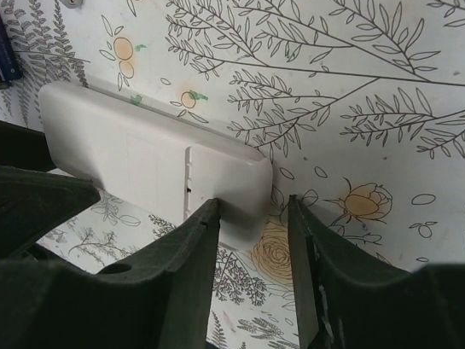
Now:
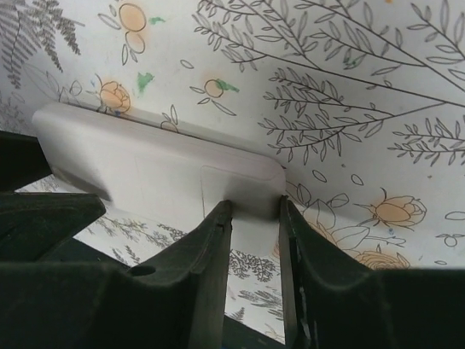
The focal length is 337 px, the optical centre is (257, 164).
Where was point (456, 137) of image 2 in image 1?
[397, 112]
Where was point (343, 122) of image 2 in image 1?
[296, 113]
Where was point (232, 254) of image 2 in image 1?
[225, 275]
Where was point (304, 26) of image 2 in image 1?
[248, 29]
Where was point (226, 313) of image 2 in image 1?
out of view
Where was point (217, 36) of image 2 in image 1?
[185, 51]
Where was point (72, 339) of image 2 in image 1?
on the gripper
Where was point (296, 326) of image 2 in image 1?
on the gripper
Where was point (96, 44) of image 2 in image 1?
[99, 76]
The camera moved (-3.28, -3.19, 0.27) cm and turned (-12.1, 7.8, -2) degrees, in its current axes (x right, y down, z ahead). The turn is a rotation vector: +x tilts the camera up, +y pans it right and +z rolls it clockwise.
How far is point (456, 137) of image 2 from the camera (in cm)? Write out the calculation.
Match in image 1: (397, 112)
Lens distortion: small
With the camera's turn undone = (397, 112) rotated by (12.1, -7.8, 2) degrees = (355, 44)
Disparity in x = 355 − 456 = -101 px
Pixels from centre = 355 − 257 = 98 px
Depth = (focal length × move right − pixels from centre × move ahead) / disparity = (337 × (-3.28) − 98 × 0.27) / (-101) = (-1105.36 − 26.46) / (-101) = -1131.82 / (-101) = 11.2 cm
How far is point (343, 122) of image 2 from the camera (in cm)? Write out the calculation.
Match in image 1: (296, 113)
Lens distortion: small
With the camera's turn undone = (296, 113) rotated by (12.1, -7.8, 2) degrees = (254, 38)
Disparity in x = 254 − 343 = -89 px
Pixels from centre = 254 − 257 = -3 px
Depth = (focal length × move right − pixels from centre × move ahead) / disparity = (337 × (-3.28) − (-3) × 0.27) / (-89) = (-1105.36 − (-0.81)) / (-89) = -1104.55 / (-89) = 12.4 cm
